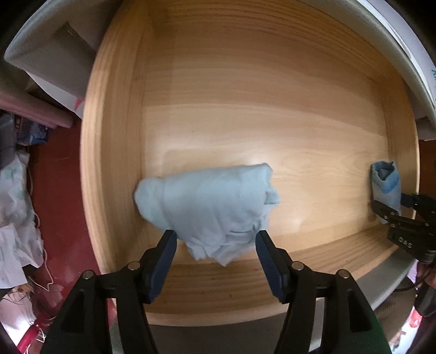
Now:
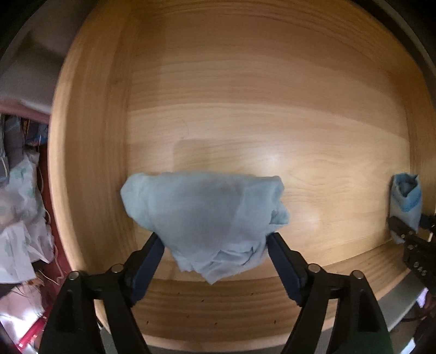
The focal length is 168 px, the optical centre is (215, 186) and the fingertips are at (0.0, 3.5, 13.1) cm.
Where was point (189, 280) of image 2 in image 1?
[199, 263]
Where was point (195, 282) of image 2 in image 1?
[204, 264]
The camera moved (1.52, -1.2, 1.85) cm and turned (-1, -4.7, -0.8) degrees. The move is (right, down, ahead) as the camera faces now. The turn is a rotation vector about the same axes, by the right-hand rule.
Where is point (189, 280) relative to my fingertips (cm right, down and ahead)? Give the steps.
In image 1: (199, 263)
Lens distortion: too large to triangulate
Estimated depth ≈ 13.6 cm
Right of the camera ≈ -2.4 cm
Down from the camera ≈ 8.7 cm
Offset = (right, down, depth) - fingertips = (-2.4, 8.7, 13.6) - (0.0, 3.5, 13.1) = (-2.4, 5.2, 0.5) cm
Would the fingertips close on that exact spot? no
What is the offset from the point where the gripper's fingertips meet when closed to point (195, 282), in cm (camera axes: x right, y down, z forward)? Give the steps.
In image 1: (204, 264)
Lens distortion: too large to triangulate
Estimated depth ≈ 13.6 cm
Right of the camera ≈ -1.9 cm
Down from the camera ≈ 8.9 cm
Offset = (right, down, depth) - fingertips = (-1.9, 8.9, 13.6) - (0.0, 3.5, 13.1) = (-1.9, 5.4, 0.5) cm
Would the fingertips close on that exact spot? no
